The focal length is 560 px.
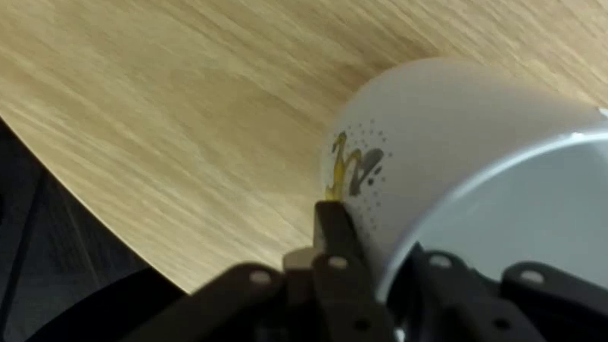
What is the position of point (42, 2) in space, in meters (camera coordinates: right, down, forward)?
(-0.097, -0.062, 0.198)

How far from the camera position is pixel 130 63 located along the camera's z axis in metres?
0.21

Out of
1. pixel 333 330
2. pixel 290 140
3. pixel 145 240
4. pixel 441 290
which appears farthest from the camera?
pixel 145 240

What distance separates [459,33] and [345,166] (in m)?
0.08

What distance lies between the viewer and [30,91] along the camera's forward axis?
216 mm

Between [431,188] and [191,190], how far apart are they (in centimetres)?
14.3

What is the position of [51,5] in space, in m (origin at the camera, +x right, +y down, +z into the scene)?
(-0.093, -0.061, 0.199)

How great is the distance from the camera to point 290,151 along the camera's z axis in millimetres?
242

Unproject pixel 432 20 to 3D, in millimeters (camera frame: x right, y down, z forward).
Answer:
(48, -57, 216)

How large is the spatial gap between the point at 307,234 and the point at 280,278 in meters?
0.15

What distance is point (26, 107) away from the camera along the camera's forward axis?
21.9cm

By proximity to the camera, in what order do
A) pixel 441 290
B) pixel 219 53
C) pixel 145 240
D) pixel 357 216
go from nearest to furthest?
1. pixel 441 290
2. pixel 357 216
3. pixel 219 53
4. pixel 145 240

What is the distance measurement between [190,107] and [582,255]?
153mm

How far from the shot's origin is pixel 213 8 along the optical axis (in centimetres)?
20.7

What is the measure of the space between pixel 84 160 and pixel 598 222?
0.20m

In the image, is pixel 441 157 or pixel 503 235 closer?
pixel 441 157

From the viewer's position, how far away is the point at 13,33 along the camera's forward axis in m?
0.20

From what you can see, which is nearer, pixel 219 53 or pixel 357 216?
pixel 357 216

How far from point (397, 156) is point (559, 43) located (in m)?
0.12

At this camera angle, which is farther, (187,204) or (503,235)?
(187,204)

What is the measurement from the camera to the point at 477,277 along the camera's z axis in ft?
0.42

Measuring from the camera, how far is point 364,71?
0.23 metres

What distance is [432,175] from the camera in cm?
13.2
